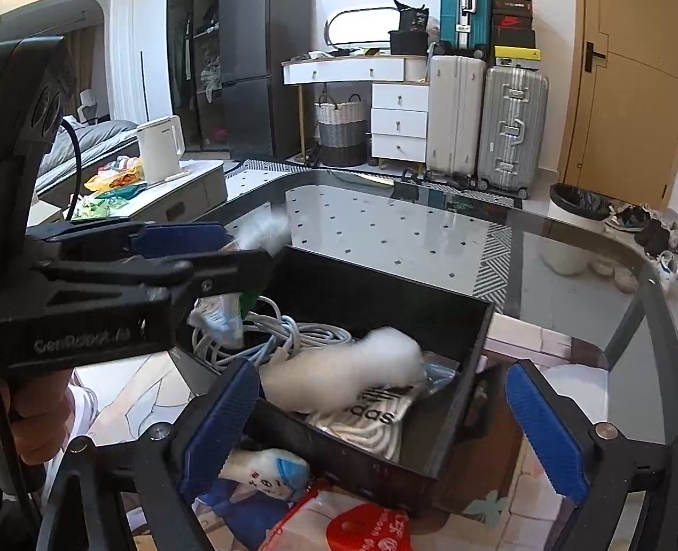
Work out whether the spot at 374,241 or the spot at 239,11 is the more distant one.
A. the spot at 374,241
B. the spot at 239,11
=> B
depth of the spot at 312,422
A. 0.327 meters
B. 0.162 meters
=> B
How far away from the viewer does the spot at 215,99 sit?
A. 2.321 meters
B. 0.792 meters
C. 1.355 meters
D. 3.973 meters
=> A
